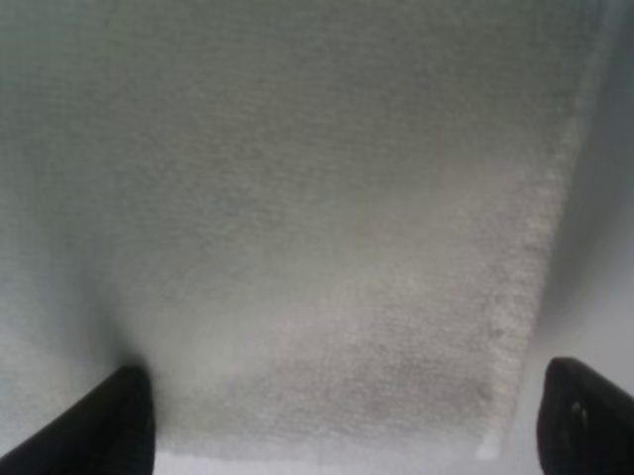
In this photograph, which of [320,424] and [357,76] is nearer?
[357,76]

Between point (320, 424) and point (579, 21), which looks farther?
point (320, 424)

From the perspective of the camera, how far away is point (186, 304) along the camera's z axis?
11.5 centimetres

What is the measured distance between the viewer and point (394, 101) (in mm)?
99

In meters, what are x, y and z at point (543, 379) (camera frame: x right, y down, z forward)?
(0.046, 0.030, 0.124)

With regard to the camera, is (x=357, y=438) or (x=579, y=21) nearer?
(x=579, y=21)

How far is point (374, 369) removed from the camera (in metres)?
0.122

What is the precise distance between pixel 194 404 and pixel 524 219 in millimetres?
75

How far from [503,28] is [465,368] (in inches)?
2.58

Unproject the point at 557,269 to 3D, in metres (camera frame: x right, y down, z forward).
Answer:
(0.045, 0.007, 0.114)

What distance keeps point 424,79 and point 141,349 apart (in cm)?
7.4

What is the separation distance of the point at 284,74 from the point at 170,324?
0.173 ft

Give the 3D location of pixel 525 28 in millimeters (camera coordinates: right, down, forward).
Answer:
(32, -32, 94)

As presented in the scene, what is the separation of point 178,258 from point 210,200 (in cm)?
1.3

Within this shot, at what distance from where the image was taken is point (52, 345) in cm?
11.8

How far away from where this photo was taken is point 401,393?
12.5cm

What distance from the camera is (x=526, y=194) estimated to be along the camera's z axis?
4.20 inches

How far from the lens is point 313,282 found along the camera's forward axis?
0.113 meters

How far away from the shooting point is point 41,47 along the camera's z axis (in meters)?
0.094

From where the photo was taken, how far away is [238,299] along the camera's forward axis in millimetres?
115

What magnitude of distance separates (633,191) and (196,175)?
77 mm
